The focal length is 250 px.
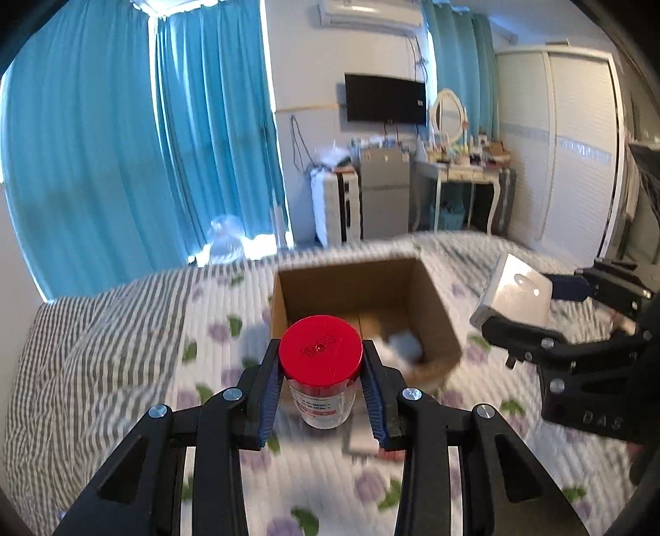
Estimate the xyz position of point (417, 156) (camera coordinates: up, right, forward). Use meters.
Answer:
(1.089, 0.844, 1.879)

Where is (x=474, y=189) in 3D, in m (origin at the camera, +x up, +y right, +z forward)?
(0.934, 1.548, 2.073)

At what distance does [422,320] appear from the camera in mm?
362

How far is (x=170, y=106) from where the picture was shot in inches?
56.36

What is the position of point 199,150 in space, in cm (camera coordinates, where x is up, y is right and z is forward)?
(109.2, -98.9, 172.6)

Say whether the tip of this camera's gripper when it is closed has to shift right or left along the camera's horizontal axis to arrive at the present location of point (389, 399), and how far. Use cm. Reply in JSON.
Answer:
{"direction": "right", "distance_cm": 2.3}

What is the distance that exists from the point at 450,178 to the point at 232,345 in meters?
1.957

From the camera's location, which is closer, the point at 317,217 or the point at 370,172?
the point at 370,172

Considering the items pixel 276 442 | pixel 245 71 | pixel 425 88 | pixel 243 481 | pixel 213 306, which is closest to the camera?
pixel 243 481

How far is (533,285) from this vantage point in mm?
117

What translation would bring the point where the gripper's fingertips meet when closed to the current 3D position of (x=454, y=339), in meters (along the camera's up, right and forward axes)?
(-0.033, 0.160, 0.135)

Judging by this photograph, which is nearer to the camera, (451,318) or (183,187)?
(451,318)

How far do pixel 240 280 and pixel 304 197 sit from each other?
1.722m

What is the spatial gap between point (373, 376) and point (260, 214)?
7.292 feet

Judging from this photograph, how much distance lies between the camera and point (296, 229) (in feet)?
7.327

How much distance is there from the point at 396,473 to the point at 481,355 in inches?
8.87

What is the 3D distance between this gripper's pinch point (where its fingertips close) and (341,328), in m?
0.029

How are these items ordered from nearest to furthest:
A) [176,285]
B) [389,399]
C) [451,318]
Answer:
[389,399], [451,318], [176,285]

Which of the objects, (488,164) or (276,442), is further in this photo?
(488,164)

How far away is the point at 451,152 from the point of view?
1748 mm

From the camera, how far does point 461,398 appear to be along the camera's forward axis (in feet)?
0.956

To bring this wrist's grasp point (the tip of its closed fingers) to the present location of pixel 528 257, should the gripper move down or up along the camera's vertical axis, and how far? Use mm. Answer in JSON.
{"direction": "up", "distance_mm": 93}

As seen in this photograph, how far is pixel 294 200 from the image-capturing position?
6.832 feet

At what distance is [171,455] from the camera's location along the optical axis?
5.2cm

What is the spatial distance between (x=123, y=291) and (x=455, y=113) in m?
2.612

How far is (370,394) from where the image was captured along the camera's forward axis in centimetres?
8.9

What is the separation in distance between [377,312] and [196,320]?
0.324 m
